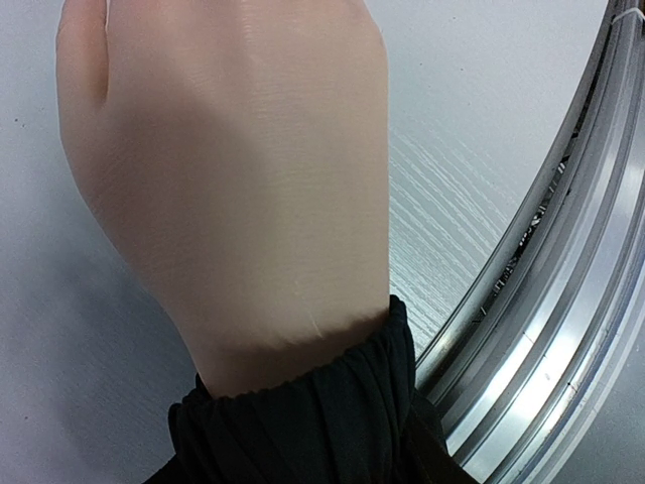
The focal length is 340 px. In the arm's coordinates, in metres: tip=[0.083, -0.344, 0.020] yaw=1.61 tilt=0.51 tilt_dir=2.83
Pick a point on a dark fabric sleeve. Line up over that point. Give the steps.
Dark fabric sleeve: at (302, 424)
Spot straight below the gripper: (301, 387)
Error right in the picture: about -0.008 m
Error up in the picture: about 0.018 m (measured in the arm's xy plane; from this camera angle, the point appears below the landing spot)
Picture right, in the arm's axes = (cos(yaw), sin(yaw)) = (cos(1.61), sin(1.61)) = (-0.039, 0.999)
Picture up, in the arm's axes = (-sin(yaw), cos(yaw)) = (-0.999, -0.039)
Move = error right * picture right + error up * picture up = -0.008 * (-0.039, 0.999) + 0.018 * (-0.999, -0.039) = (-0.018, -0.009) m
New position = tip + move = (0.083, -0.344) + (-0.018, -0.009) = (0.065, -0.353) m
Distance to move = sqrt((-0.018)^2 + (-0.009)^2) = 0.02012 m
Already lined up (within 0.02 m)? 0.02012 >= 0.02, so no
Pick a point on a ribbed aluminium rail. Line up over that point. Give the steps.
Ribbed aluminium rail: at (544, 333)
Spot straight below the gripper: (301, 387)
Error right in the picture: about 0.101 m
Error up in the picture: about 0.013 m
Picture right, in the arm's axes = (cos(yaw), sin(yaw)) = (cos(1.61), sin(1.61)) = (-0.039, 0.999)
Picture up, in the arm's axes = (-sin(yaw), cos(yaw)) = (-0.999, -0.039)
Move = error right * picture right + error up * picture up = 0.101 * (-0.039, 0.999) + 0.013 * (-0.999, -0.039) = (-0.017, 0.100) m
New position = tip + move = (0.083, -0.344) + (-0.017, 0.100) = (0.066, -0.244) m
Distance to move = sqrt((-0.017)^2 + 0.100^2) = 0.101 m
Already lined up (within 0.02 m)? 0.101 >= 0.02, so no
